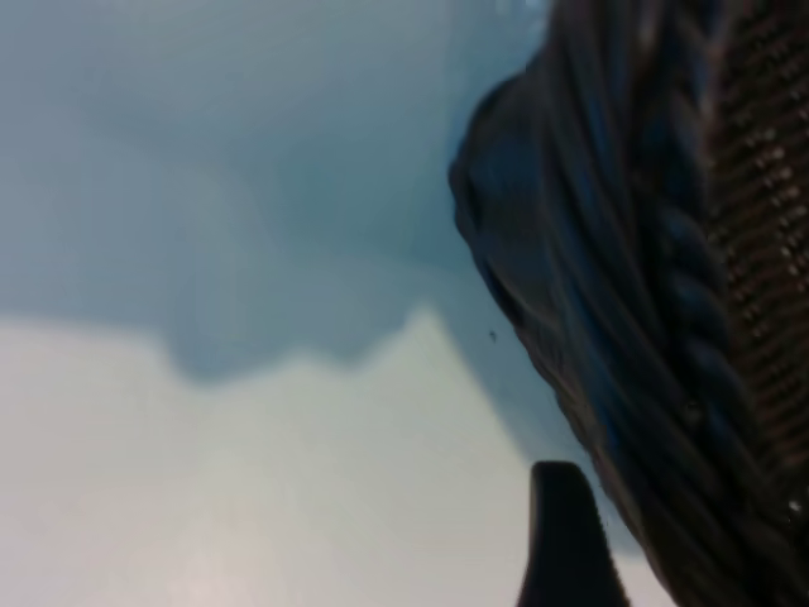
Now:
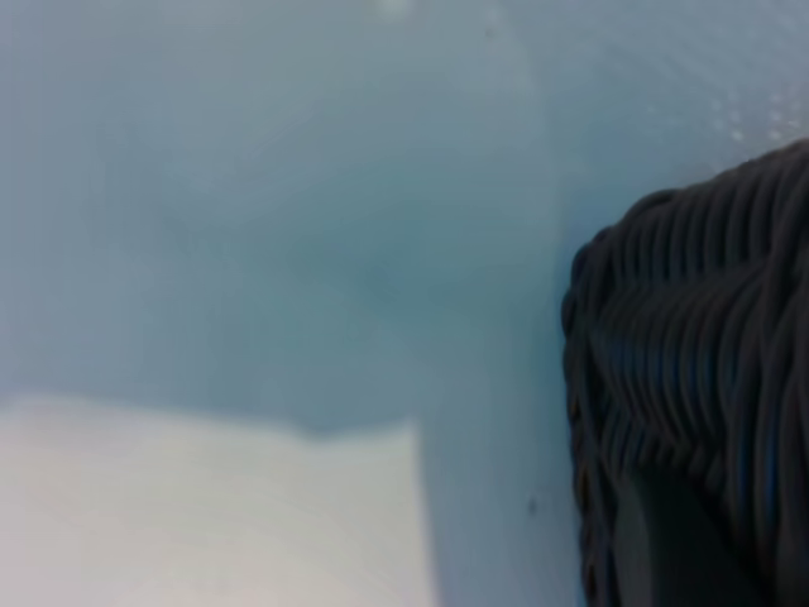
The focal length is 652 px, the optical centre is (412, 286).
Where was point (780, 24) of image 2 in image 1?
out of view
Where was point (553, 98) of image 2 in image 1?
out of view
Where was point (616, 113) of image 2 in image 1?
out of view
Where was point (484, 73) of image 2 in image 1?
out of view
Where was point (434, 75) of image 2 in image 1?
out of view
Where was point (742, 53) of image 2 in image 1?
out of view
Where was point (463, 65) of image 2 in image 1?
out of view
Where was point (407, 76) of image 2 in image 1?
out of view
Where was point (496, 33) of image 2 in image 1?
out of view
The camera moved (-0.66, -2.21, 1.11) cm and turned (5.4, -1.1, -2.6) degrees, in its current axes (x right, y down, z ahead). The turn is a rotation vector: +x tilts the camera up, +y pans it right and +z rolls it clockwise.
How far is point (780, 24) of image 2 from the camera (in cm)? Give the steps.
Same point in image 1: out of view, so can't triangulate
Depth by eye ≈ 13.0 cm
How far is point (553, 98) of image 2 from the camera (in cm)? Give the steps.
Same point in image 1: out of view, so can't triangulate
Depth by eye ≈ 11.4 cm
